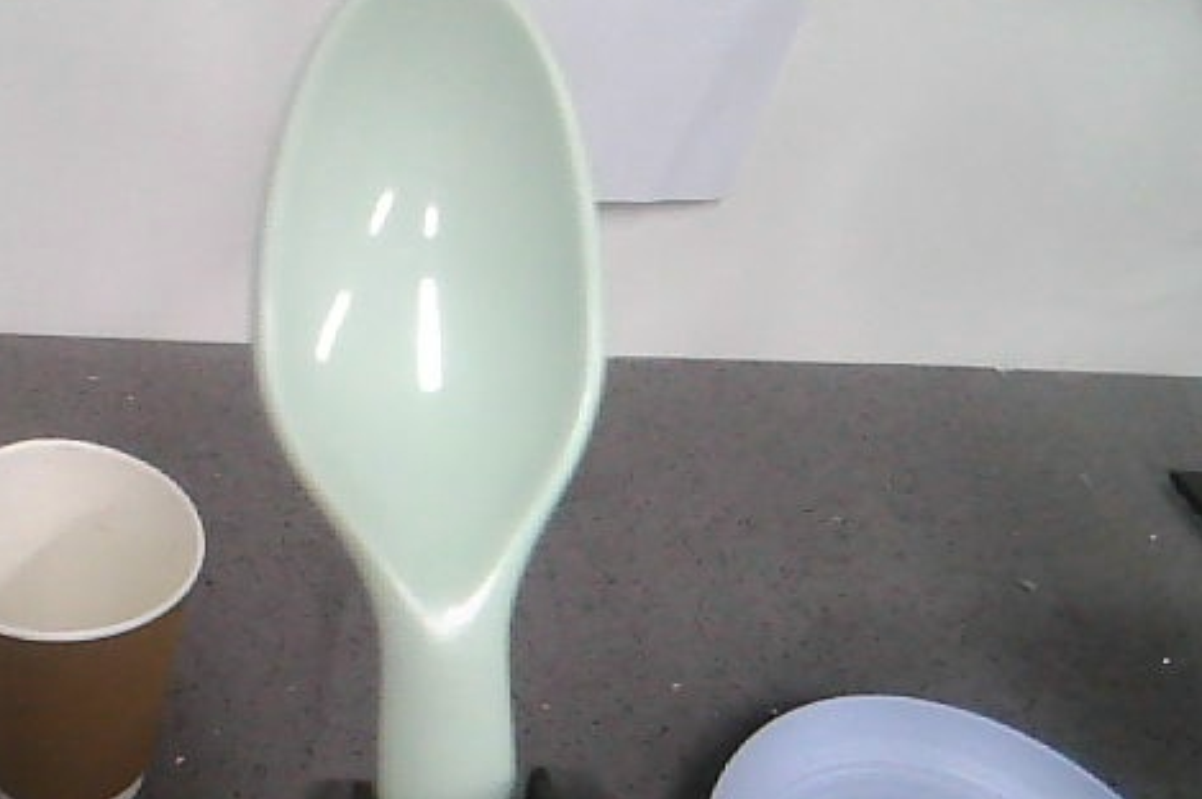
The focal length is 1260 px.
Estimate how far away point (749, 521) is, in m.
0.681
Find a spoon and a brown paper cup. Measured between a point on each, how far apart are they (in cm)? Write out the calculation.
Spoon: at (426, 262), depth ≈ 14.2 cm
Brown paper cup: at (62, 551), depth ≈ 46.1 cm
Difference in the image plane ≈ 14.3 cm
Depth difference = 46.1 - 14.2 = 31.9 cm
Total distance = sqrt(difference in the image plane^2 + depth difference^2) = sqrt(14.3^2 + 31.9^2) = 35.0 cm
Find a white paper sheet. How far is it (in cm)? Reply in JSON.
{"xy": [670, 65], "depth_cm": 61.7}
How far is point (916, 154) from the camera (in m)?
0.705
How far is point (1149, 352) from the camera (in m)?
0.852
